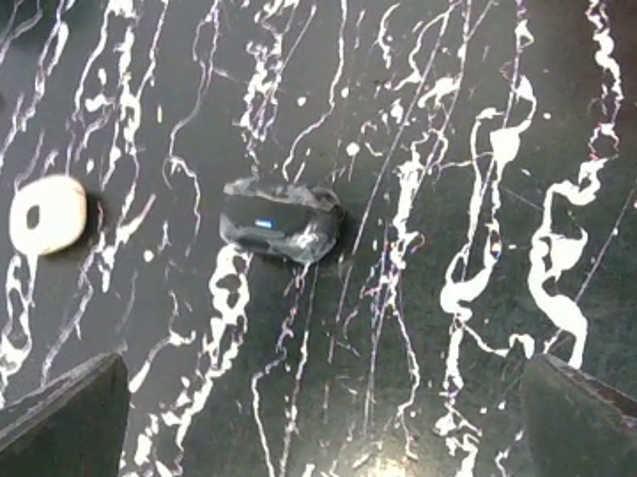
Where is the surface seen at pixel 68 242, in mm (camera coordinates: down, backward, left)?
(3, -433, 156)

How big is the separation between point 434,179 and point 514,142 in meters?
0.041

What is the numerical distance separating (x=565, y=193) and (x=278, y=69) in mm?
186

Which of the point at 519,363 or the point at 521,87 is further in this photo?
the point at 521,87

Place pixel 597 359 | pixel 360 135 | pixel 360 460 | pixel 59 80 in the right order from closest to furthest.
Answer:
pixel 597 359, pixel 360 460, pixel 360 135, pixel 59 80

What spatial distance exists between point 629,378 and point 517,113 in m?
0.135

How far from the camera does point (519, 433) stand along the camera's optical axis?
285mm

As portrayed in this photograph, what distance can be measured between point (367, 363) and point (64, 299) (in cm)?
20.9

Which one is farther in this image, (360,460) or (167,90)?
(167,90)

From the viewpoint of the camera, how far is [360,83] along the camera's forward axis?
0.384 metres

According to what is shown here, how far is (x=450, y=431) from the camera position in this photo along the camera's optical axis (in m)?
0.297

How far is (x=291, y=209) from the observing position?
13.53 inches

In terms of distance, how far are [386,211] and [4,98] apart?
33.6 centimetres

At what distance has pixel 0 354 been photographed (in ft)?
1.436

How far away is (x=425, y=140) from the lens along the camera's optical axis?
13.90 inches

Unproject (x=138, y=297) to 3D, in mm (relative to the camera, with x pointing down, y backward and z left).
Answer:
(35, -402, 104)

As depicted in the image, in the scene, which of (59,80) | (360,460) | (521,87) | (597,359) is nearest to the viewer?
(597,359)

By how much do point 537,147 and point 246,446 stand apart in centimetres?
20.1

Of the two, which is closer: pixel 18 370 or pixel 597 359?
pixel 597 359

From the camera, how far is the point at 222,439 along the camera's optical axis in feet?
1.135

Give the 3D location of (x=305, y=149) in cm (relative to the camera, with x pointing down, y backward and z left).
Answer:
(-4.9, -38.5, 0.7)

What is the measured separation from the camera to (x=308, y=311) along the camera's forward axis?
34.9 cm

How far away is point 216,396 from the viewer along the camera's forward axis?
0.356 metres
